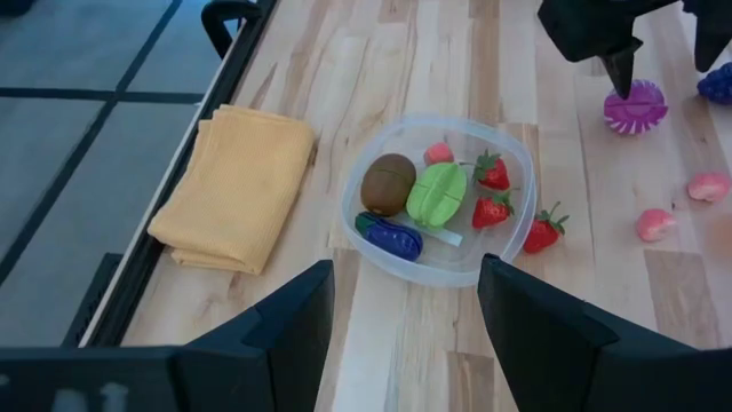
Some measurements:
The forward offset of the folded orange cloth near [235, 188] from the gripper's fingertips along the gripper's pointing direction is 29.3 centimeters.
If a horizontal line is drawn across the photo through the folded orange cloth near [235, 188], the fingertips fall below it.
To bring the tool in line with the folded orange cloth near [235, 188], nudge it left.
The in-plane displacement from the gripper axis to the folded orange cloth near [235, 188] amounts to 15.9 centimeters left and 6.1 centimeters down.
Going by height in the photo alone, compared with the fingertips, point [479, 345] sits lower.
